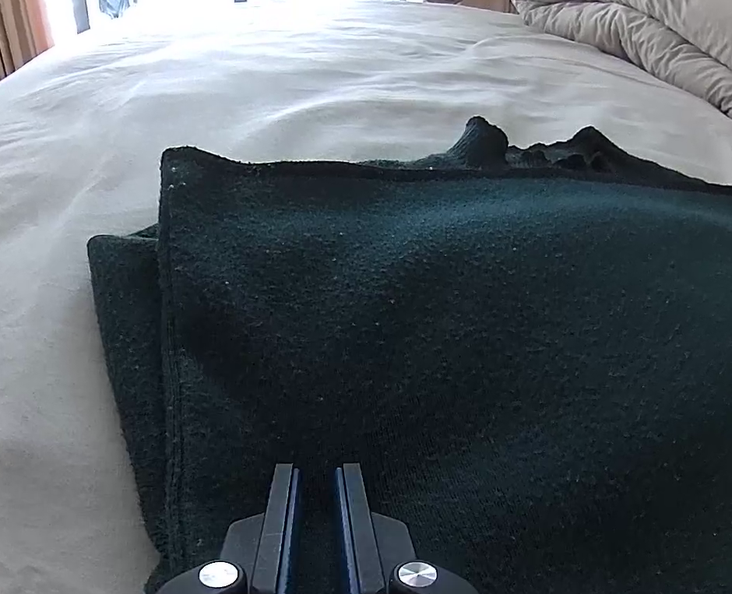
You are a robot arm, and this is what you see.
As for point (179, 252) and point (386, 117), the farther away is point (386, 117).
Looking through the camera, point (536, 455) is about 136 mm away.
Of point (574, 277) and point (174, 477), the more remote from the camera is point (574, 277).
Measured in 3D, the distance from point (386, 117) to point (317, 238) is 217 mm.
